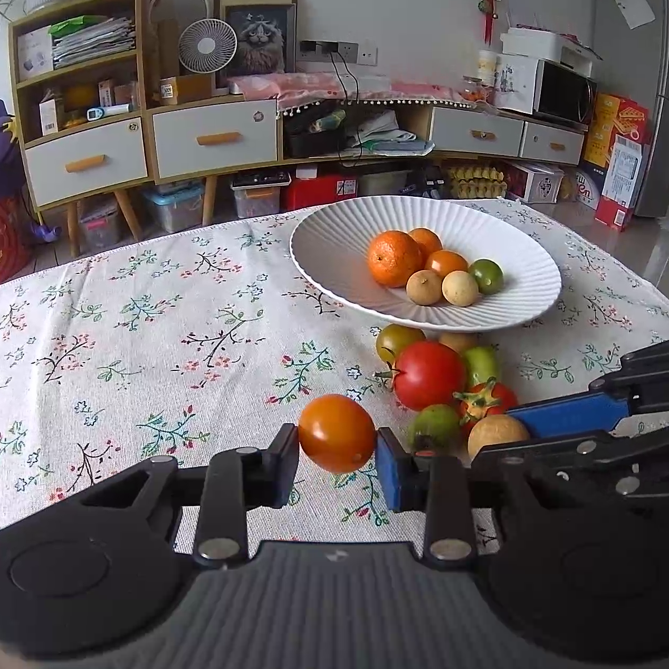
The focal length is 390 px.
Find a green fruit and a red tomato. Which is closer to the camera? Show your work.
Green fruit: at (486, 272), depth ≈ 26.9 cm
Red tomato: at (428, 370), depth ≈ 20.2 cm
Compare the depths: 20.2 < 26.9
Closer: red tomato
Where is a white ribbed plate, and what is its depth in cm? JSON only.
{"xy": [328, 244], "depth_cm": 31.1}
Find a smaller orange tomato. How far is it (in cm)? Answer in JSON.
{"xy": [442, 263], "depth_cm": 28.4}
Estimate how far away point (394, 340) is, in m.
0.233
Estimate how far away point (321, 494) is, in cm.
17.2
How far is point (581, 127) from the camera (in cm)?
140.9
